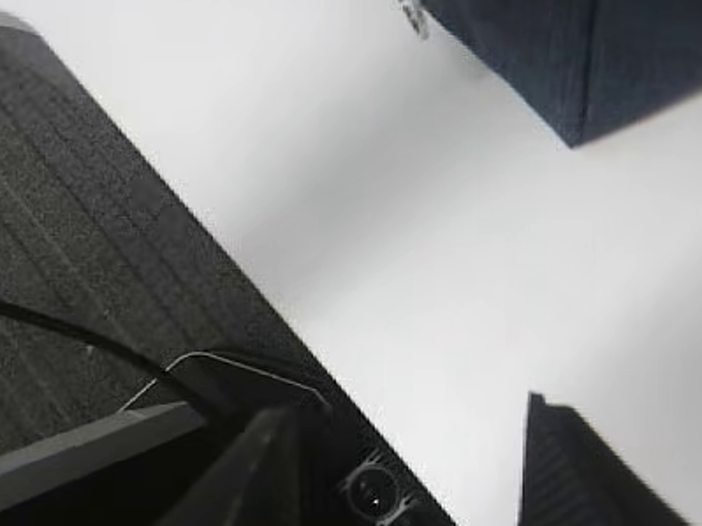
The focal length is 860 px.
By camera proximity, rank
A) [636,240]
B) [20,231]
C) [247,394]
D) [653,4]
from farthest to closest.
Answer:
[20,231] > [247,394] > [636,240] > [653,4]

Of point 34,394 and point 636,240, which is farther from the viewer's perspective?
point 34,394

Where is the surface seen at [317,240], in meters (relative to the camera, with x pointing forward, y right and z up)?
(0.320, -0.012, 0.008)

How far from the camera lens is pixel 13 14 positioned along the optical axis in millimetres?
387

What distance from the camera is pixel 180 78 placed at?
1.164 ft

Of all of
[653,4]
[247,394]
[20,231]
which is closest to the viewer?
[653,4]

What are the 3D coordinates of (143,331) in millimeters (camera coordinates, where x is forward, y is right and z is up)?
(1111, -260, -87)

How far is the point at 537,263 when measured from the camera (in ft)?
0.969

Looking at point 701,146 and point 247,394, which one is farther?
point 247,394

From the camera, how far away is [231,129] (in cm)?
34.2

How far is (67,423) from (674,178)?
0.969 m

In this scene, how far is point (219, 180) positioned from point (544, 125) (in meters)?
0.125

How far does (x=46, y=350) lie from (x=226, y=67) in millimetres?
881

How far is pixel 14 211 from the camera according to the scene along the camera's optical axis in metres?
1.204

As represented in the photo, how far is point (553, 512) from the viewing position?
98mm

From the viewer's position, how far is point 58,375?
3.702 ft

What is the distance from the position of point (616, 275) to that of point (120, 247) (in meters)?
0.943

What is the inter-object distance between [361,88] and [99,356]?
34.33 inches

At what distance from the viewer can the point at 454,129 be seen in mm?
317

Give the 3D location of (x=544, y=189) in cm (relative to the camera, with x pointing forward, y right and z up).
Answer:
(30.1, 6.8, 2.6)

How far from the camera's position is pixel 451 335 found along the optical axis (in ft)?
0.976

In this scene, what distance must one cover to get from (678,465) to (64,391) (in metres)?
0.978

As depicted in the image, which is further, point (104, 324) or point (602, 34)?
point (104, 324)
